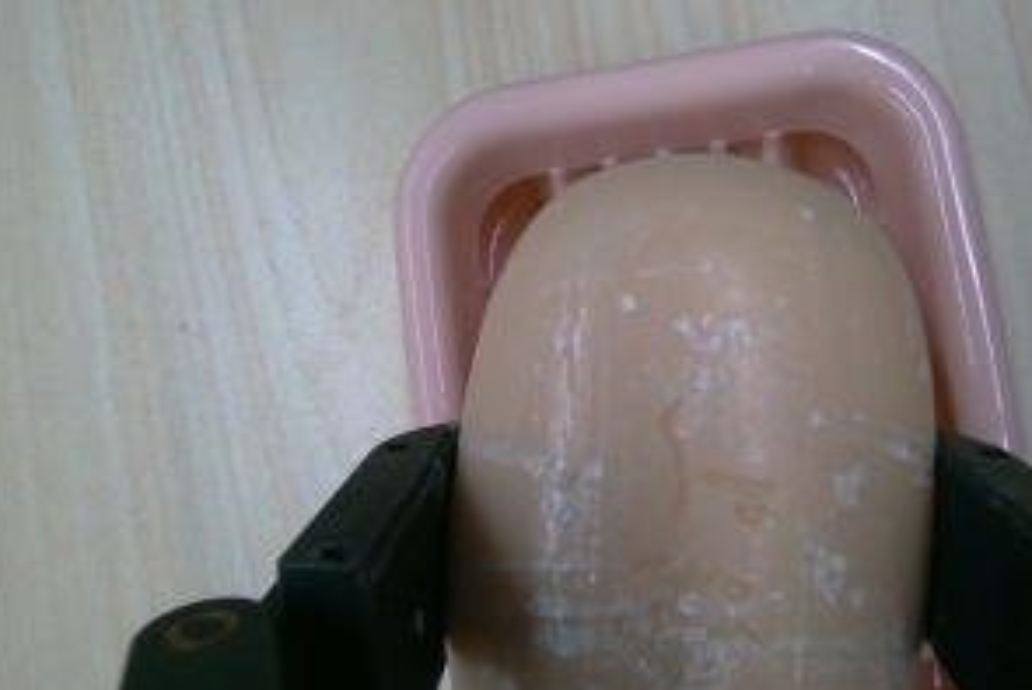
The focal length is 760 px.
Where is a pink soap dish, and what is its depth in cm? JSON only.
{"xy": [816, 103], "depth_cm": 11.3}
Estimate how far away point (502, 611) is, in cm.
8.0
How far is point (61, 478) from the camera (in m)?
0.151
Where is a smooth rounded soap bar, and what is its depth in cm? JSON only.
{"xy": [694, 481], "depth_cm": 7.5}
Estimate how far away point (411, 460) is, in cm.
8.4
